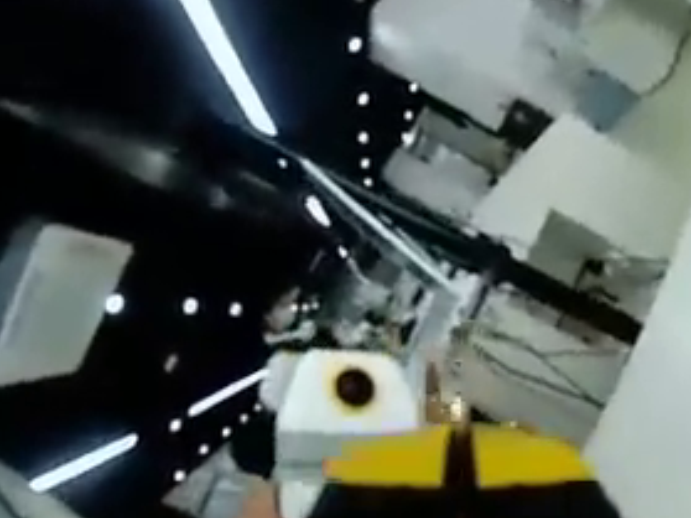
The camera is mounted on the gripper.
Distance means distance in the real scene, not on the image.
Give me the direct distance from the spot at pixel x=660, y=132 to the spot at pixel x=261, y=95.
3.02 m

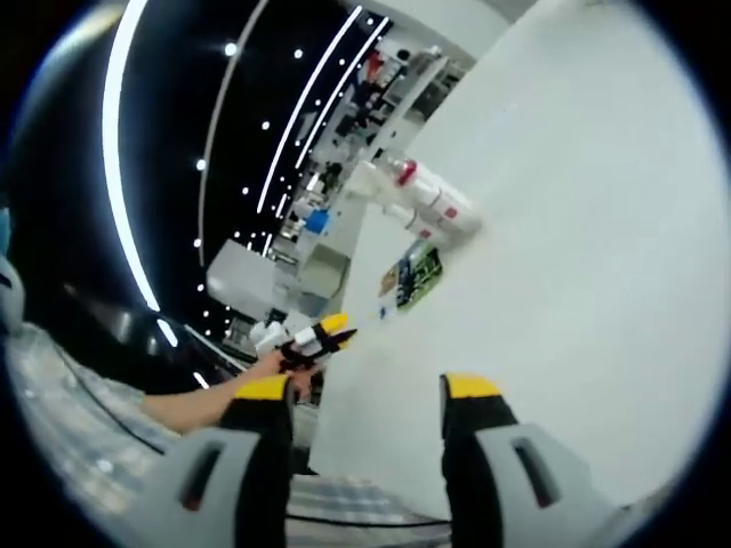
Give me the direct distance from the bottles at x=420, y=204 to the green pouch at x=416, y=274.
0.14 m

